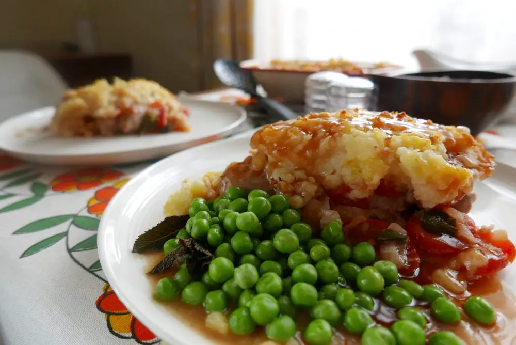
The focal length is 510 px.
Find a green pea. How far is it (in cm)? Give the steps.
Position in the image: (327, 311)
Endpoints: (313, 306), (341, 317)
Size in the image = √((341 − 313)² + (317 − 306)²) = 30 px
Physical size ≈ 1.1 cm
Distance from the camera = focal length × physical size ÷ size in the image = 510 × 1.1 ÷ 30 = 18.7 cm
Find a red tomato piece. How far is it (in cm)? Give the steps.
Position in the image: (433, 240)
Endpoints: (406, 228), (460, 252)
Size in the image = √((460 − 406)² + (252 − 228)²) = 59 px
Physical size ≈ 2.7 cm
Distance from the camera = focal length × physical size ÷ size in the image = 510 × 2.7 ÷ 59 = 23.3 cm
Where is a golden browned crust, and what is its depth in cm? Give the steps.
Position in the image: (370, 159)
Endpoints: (252, 153), (494, 165)
Size in the image = √((494 − 252)² + (165 − 153)²) = 242 px
Physical size ≈ 11.6 cm
Distance from the camera = focal length × physical size ÷ size in the image = 510 × 11.6 ÷ 242 = 24.4 cm
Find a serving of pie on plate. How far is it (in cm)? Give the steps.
Position in the image: (118, 110)
Endpoints: (55, 112), (184, 108)
Size in the image = √((184 − 55)² + (112 − 108)²) = 129 px
Physical size ≈ 10.5 cm
Distance from the camera = focal length × physical size ÷ size in the image = 510 × 10.5 ÷ 129 = 41.5 cm
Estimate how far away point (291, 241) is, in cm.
22.1
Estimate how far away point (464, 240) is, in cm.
23.1
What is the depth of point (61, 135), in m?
0.392
